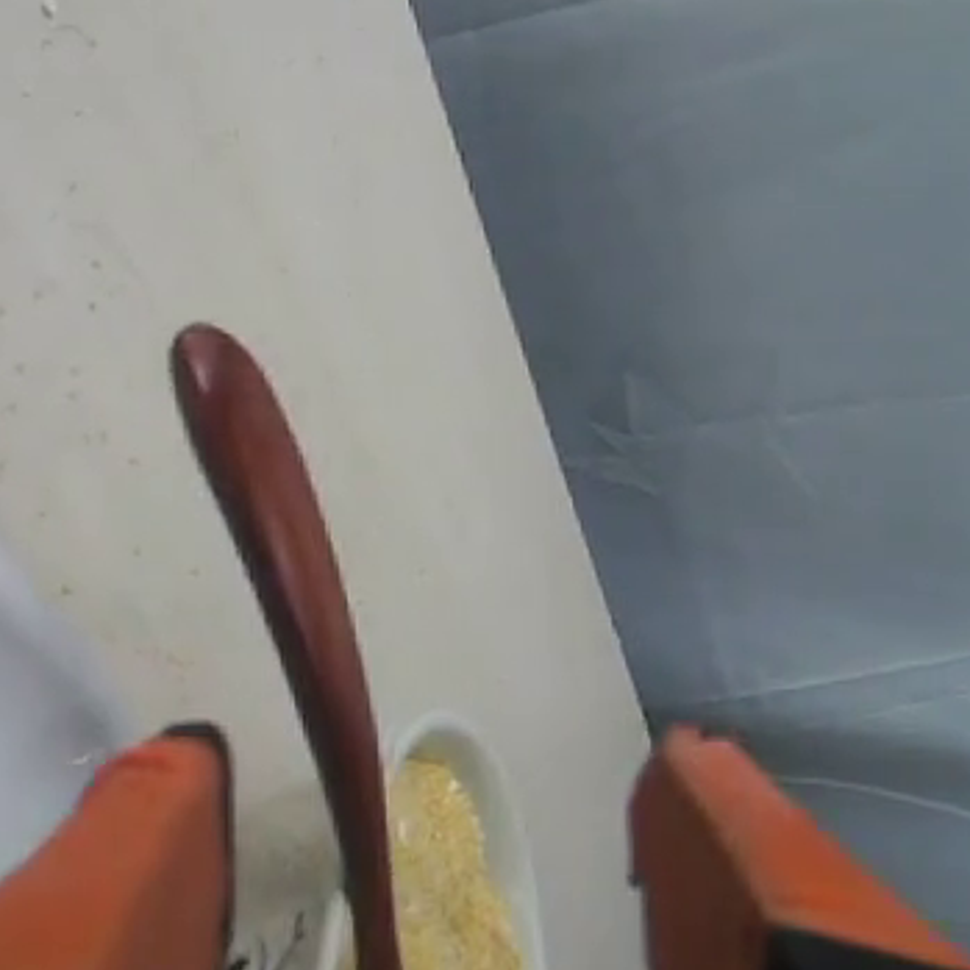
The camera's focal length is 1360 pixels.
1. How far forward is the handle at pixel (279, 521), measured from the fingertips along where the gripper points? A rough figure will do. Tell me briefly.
Estimated 46 millimetres.
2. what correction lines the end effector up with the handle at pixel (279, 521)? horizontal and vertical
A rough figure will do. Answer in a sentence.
Shift 20 millimetres left and 9 millimetres up.
